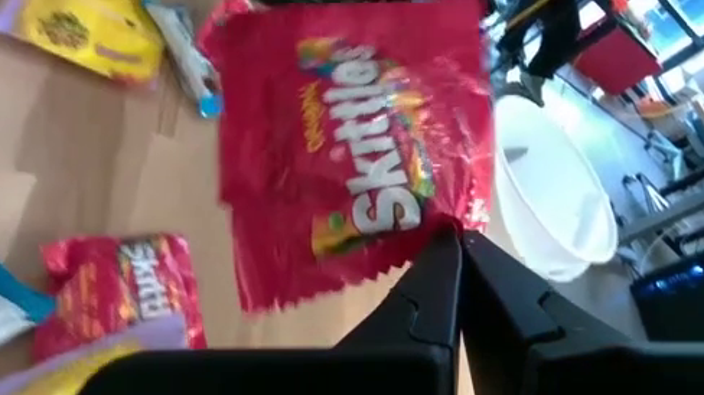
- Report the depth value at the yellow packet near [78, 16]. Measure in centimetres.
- Roughly 27.3 centimetres.
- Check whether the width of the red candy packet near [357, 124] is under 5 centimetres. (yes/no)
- No.
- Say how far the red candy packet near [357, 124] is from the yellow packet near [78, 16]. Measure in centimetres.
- Roughly 25.4 centimetres.
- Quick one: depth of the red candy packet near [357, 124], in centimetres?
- Roughly 11.8 centimetres.
